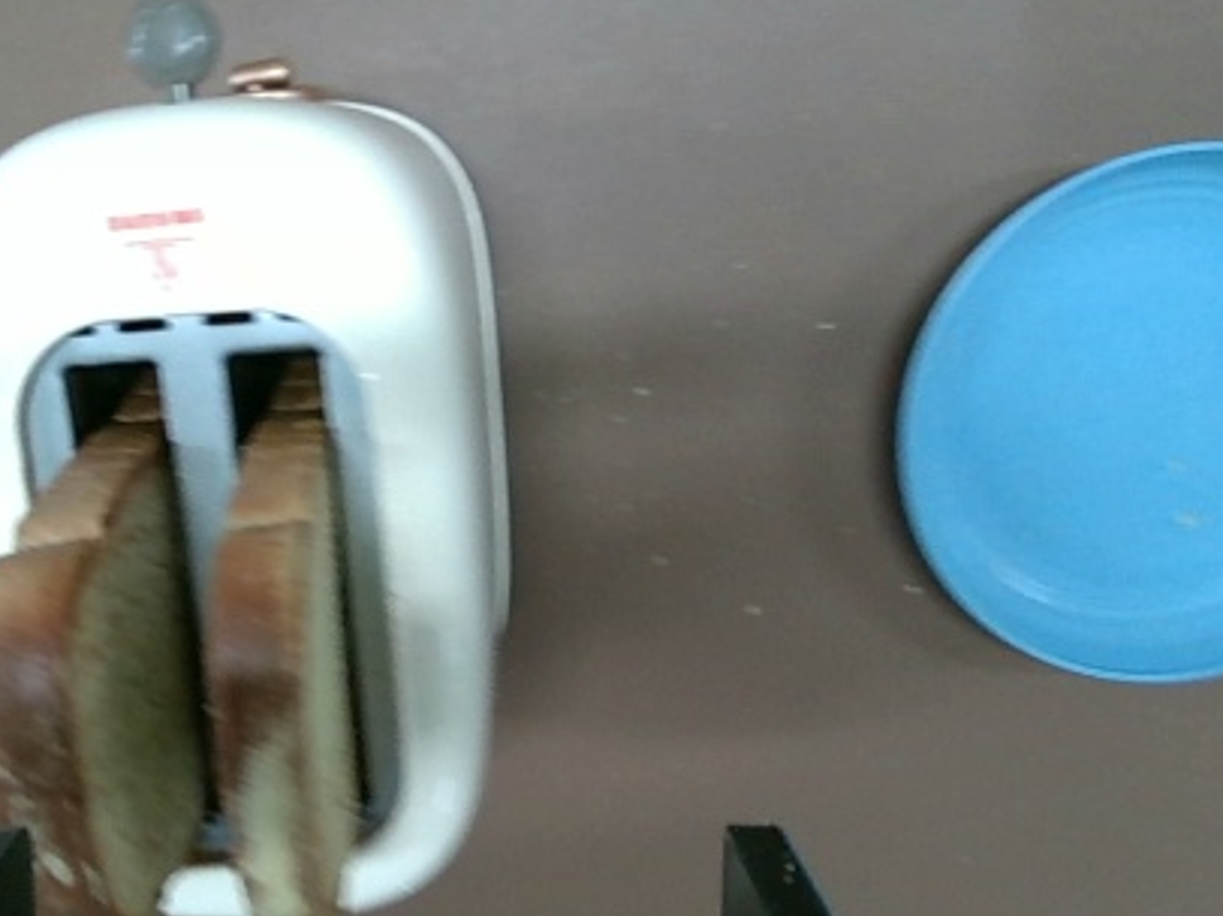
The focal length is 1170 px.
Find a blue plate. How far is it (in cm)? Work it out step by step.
Position in the image: (1152, 435)
Edges: (1153, 152), (1153, 679)
Size in pixels = 679 - 152 = 527 px
Real size: about 19.5 cm
Distance = focal length * real size / size in pixels = 1170 * 19.5 / 527 = 43.3 cm
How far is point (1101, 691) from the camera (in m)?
0.46
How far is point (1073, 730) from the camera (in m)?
0.46
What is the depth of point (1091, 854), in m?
0.47
